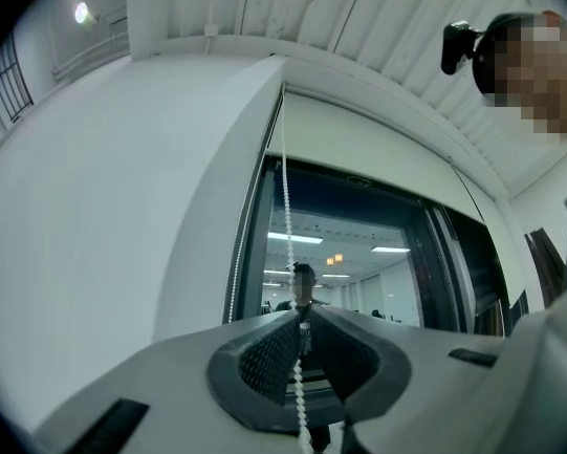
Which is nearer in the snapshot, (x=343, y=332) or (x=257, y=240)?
(x=343, y=332)

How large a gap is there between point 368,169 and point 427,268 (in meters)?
0.570

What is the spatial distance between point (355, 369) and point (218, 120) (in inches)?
11.50

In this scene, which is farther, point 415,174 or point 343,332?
point 415,174

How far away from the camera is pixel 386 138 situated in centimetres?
78.8

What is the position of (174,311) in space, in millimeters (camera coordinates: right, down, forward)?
(-95, 71, 113)

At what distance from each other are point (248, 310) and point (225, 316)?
2.24 inches

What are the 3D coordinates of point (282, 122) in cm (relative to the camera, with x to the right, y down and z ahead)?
(-1.2, -42.6, 58.1)

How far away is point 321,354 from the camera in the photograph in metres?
0.083

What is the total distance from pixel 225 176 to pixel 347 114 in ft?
3.281

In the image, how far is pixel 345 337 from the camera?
0.065 meters

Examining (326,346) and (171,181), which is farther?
(171,181)

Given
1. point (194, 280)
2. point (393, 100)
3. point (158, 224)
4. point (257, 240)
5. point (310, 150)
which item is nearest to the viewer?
point (158, 224)

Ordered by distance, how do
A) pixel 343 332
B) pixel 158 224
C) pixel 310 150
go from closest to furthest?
1. pixel 343 332
2. pixel 158 224
3. pixel 310 150

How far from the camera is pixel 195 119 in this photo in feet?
0.616

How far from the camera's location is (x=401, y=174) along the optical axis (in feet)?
2.021

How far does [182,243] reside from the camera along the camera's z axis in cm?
13.0

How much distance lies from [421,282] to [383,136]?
87.6cm

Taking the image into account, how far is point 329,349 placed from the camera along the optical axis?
7.5 cm

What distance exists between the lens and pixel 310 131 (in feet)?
2.027

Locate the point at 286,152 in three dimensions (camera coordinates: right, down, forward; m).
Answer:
(0.007, -0.252, 0.510)

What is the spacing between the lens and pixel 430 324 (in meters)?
0.477

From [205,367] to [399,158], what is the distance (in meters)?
1.026
